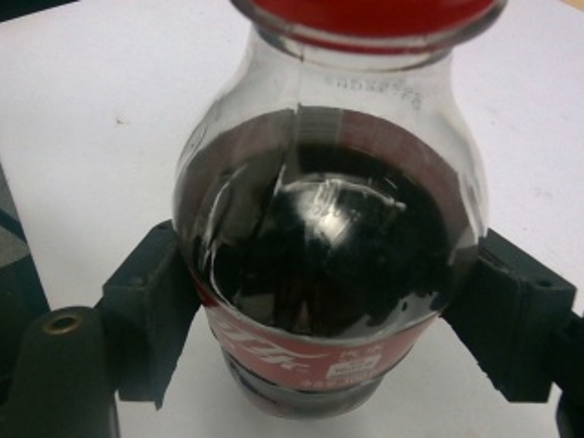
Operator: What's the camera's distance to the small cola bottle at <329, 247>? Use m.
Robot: Close to 0.066m.
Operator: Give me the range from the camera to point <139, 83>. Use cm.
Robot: Roughly 30.8cm from the viewpoint.
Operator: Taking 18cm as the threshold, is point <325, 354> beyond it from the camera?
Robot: No
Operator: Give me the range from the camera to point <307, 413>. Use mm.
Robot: Around 113mm.
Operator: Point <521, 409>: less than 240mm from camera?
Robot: Yes
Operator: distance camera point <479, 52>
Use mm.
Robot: That's 326mm.
